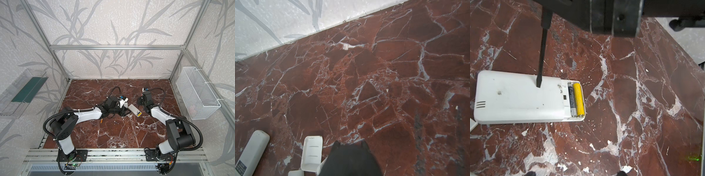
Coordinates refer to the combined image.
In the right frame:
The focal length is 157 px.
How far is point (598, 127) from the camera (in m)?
0.23
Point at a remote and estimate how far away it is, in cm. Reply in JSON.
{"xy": [518, 97], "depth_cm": 17.4}
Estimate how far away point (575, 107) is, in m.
0.21
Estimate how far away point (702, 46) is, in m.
0.48
